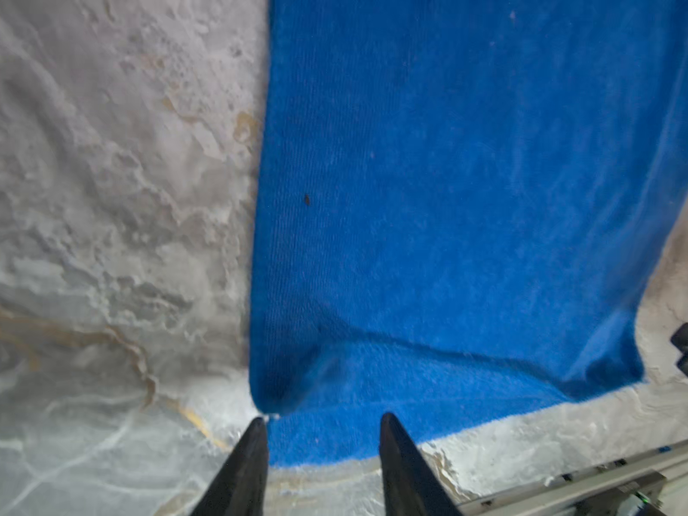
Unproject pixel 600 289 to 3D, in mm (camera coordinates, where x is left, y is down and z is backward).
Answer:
(-163, 19, -196)

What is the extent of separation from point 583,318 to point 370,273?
163 millimetres

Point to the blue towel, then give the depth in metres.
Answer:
(477,179), 0.131 metres

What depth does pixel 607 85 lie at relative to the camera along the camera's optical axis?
15.1 centimetres

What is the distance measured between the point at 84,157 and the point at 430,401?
6.84 inches

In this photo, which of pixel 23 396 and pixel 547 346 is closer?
pixel 23 396

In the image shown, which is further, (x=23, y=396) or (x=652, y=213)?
(x=652, y=213)

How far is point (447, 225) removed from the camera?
0.131m

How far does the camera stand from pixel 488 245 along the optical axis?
14.3cm

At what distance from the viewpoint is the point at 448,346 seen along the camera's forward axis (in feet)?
0.490

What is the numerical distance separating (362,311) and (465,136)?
3.15 inches

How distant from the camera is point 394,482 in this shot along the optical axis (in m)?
0.075

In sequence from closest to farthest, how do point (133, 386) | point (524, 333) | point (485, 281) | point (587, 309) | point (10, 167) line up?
point (10, 167), point (133, 386), point (485, 281), point (524, 333), point (587, 309)

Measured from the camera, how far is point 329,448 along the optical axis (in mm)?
135

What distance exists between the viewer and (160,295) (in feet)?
0.302

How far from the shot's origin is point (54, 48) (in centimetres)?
6.9

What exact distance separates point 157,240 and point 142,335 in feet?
0.102

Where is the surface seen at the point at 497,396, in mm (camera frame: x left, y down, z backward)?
(-92, 79, -181)
